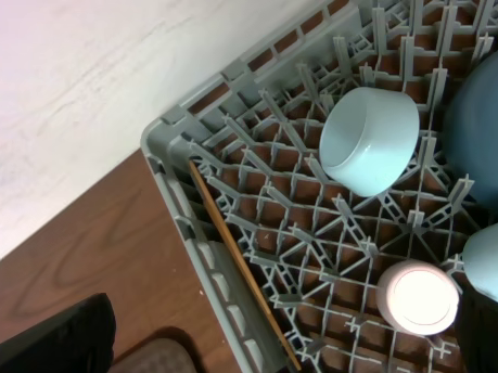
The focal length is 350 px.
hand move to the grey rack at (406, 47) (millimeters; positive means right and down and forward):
(+138, -58, +341)
